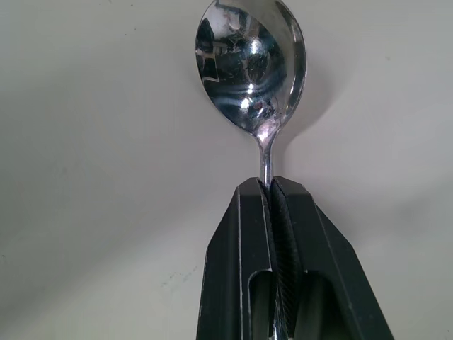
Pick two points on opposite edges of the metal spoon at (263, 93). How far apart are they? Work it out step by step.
Physical size ≈ 3.5 cm
Opposite edges: (207, 93), (301, 93)
Size in the image = 301 − 207 = 94 px
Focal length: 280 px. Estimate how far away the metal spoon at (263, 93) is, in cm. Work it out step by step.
Distance from the camera = focal length × physical size ÷ size in the image = 280 × 3.5 ÷ 94 = 10.4 cm
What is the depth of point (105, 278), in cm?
10.4
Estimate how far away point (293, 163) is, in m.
0.109
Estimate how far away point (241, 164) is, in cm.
11.0
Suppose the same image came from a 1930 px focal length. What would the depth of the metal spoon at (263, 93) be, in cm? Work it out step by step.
Distance from the camera = focal length × physical size ÷ size in the image = 1930 × 3.5 ÷ 94 = 71.9 cm
